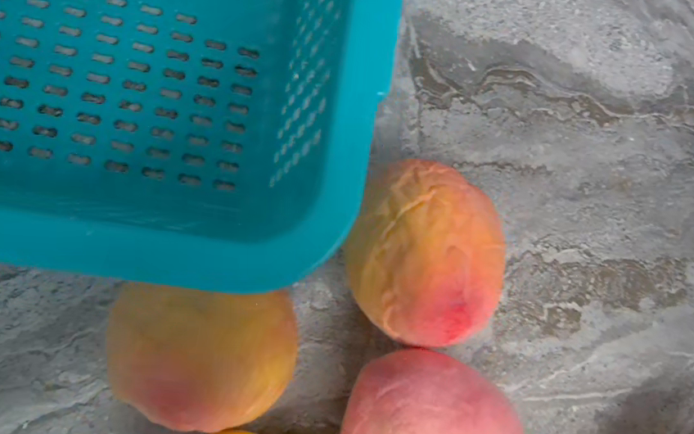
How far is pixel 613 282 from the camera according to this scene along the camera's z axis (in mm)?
278

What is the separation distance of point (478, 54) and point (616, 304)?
0.147 meters

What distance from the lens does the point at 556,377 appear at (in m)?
0.266

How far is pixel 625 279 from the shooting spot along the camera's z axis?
0.279 meters

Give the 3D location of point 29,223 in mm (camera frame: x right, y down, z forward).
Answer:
(-79, 2, 157)

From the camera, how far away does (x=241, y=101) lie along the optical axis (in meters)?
0.274

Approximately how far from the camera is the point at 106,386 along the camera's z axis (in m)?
0.250

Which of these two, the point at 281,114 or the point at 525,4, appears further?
the point at 525,4

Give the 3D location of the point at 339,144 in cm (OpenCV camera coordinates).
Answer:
(-0.1, -2.0, 16.9)

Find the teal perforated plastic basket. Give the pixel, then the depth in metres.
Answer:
[4, 228], 0.157 metres

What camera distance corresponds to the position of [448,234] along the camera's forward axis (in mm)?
204

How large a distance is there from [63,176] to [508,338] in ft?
0.700

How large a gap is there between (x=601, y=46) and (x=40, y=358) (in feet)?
1.031

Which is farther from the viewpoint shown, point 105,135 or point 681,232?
point 681,232

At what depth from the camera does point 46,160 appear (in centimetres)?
26.0

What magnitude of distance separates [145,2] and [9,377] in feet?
0.538

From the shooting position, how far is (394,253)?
0.207m

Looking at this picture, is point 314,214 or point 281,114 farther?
point 281,114
